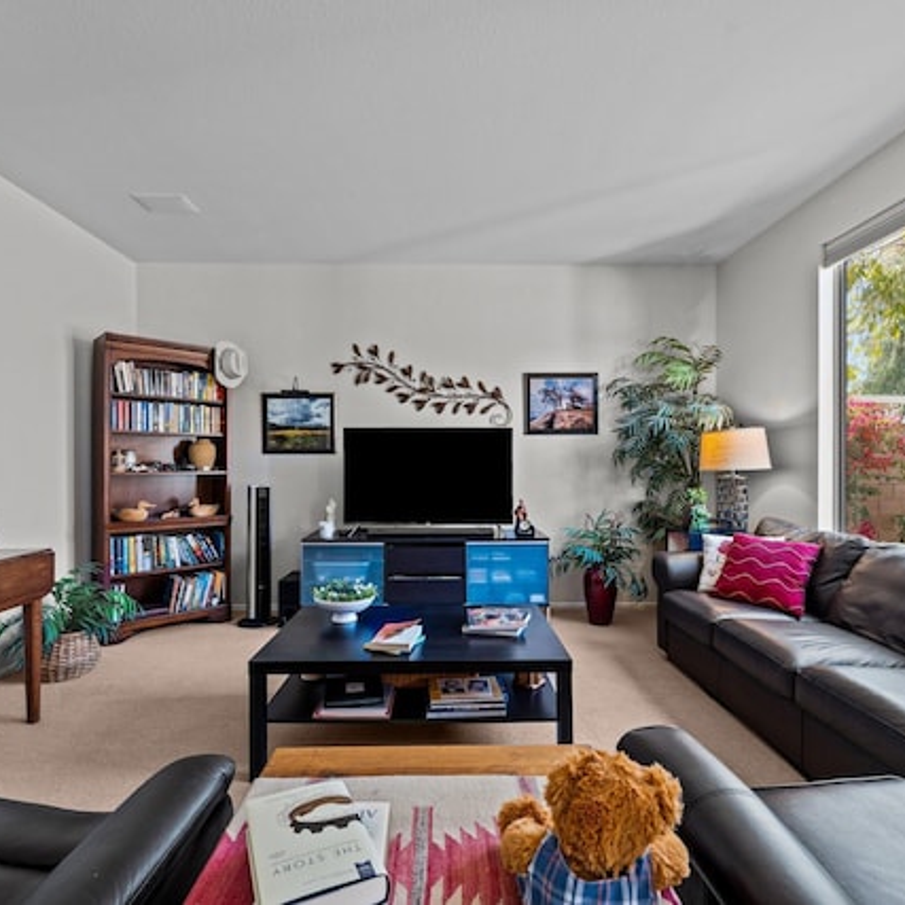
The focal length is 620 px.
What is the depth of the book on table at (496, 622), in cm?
251.8
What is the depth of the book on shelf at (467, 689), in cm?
232.5
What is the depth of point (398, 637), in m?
2.29
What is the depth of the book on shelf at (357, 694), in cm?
235.7
